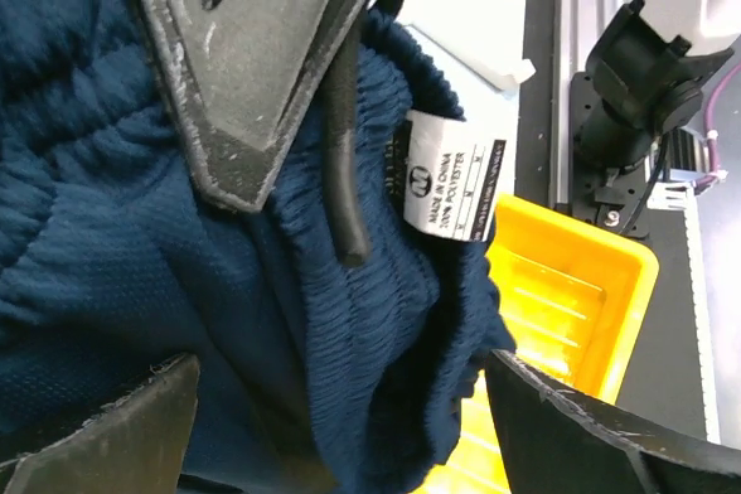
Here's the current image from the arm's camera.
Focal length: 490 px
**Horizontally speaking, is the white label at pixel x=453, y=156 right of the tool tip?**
Yes

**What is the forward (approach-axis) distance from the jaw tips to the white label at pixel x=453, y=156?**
About 0.026 meters along the axis.

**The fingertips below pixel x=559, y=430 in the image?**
No.

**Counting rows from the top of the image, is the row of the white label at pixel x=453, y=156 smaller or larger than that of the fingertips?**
The row number is smaller for the white label at pixel x=453, y=156.

